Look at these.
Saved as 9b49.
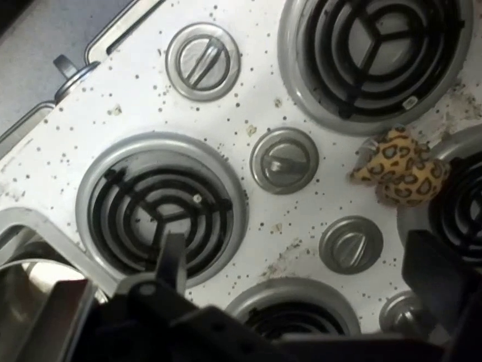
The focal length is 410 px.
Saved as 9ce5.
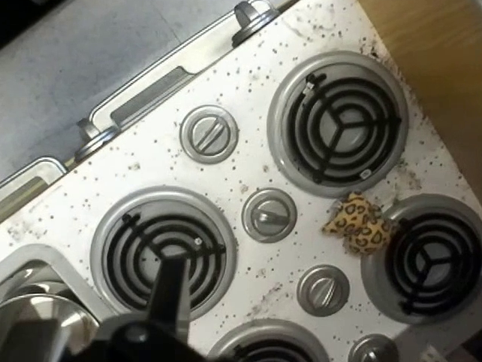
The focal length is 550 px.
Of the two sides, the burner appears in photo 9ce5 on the right.
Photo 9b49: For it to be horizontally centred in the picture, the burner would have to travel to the right.
